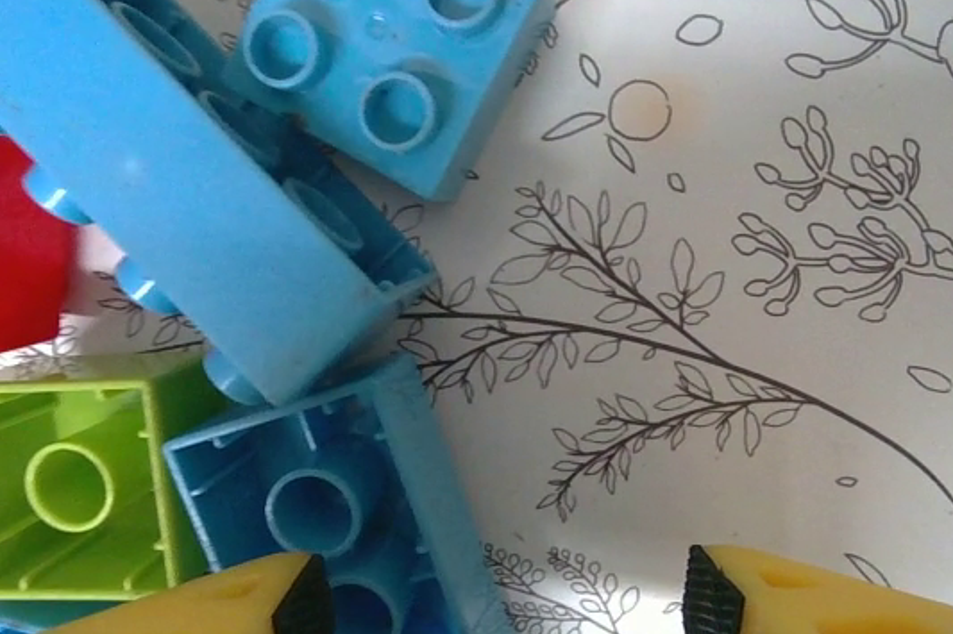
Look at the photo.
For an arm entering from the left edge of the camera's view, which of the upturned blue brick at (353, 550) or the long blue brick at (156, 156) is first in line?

the long blue brick

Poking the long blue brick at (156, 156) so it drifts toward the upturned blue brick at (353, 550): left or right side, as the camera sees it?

left

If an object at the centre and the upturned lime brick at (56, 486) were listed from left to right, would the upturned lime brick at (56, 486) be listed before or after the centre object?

before

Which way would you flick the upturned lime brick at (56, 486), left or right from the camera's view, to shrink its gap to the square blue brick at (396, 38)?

right

